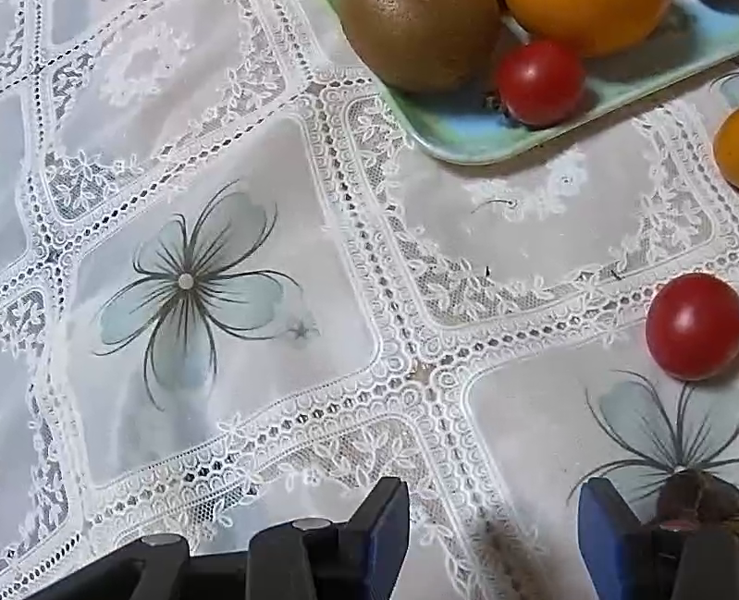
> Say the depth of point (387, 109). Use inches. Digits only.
10.2
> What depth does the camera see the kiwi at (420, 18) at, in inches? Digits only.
9.0
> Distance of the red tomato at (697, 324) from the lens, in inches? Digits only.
7.6
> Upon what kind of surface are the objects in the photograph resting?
A white, lace-patterned cloth
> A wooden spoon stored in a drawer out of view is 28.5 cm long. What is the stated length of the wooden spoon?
28.5 cm
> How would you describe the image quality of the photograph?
The image is fairly clear overall, although fine details appear somewhat soft.
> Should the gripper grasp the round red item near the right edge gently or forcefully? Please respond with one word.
Gently
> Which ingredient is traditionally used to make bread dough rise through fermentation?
Yeast
